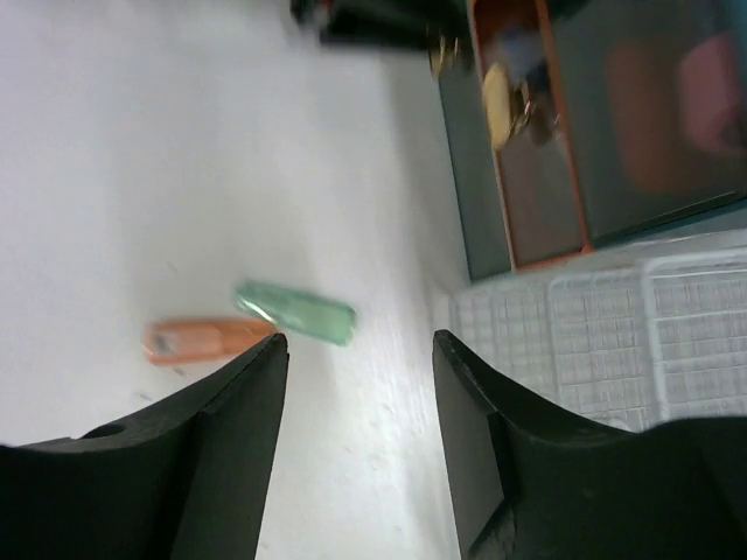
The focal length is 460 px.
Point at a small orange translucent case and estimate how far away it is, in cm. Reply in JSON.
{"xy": [175, 343], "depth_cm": 30.1}
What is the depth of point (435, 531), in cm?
32.2
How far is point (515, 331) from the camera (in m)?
0.341
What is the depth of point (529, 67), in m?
0.213
